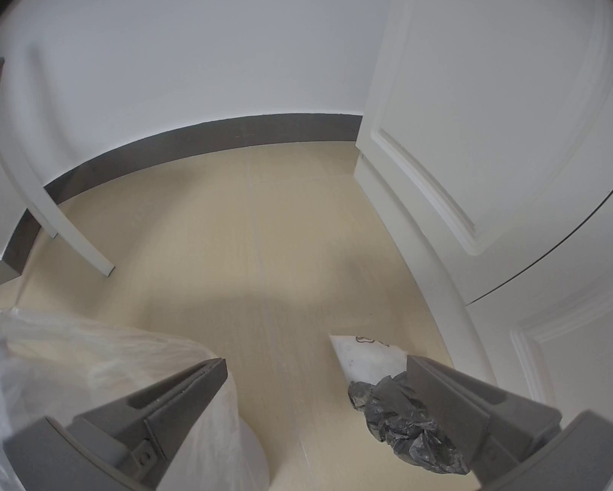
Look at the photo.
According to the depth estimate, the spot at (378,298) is 30.7 cm from the camera.
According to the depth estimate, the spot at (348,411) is 20.3 cm from the camera.
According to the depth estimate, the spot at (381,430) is 11.3 cm from the camera.
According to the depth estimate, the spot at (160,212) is 38.7 cm from the camera.
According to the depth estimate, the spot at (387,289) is 31.8 cm from the camera.
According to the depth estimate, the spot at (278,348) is 25.1 cm from the camera.
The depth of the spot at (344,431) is 18.7 cm.
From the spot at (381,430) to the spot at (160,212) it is 53.3 cm.
